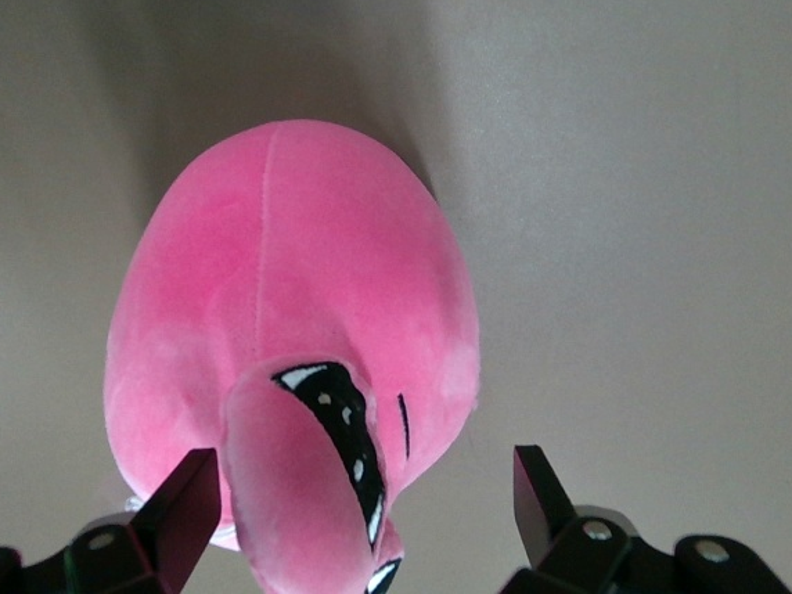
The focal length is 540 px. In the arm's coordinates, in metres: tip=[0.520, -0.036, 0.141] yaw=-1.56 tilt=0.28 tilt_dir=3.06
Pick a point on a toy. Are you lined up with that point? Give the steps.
Toy: pixel (295, 317)
Spot straight below the gripper: (366, 459)
Error right in the image ≈ -0.020 m
Error up in the image ≈ 0.044 m
Image right, in the arm's axes = (cos(yaw), sin(yaw)) = (cos(-1.56), sin(-1.56)) = (0.011, -1.000)
Image up, in the arm's axes = (-sin(yaw), cos(yaw)) = (1.000, 0.011)
Move = error right · image right + error up · image up = -0.020 · (0.011, -1.000) + 0.044 · (1.000, 0.011) = (0.044, 0.020) m
Goal = tip + move = (0.520, -0.036) + (0.044, 0.020) = (0.564, -0.016) m
Distance to move = √(0.044² + 0.020²) = 0.048 m
Lined up (within 0.02 m)? 0.048 ≥ 0.02, so no
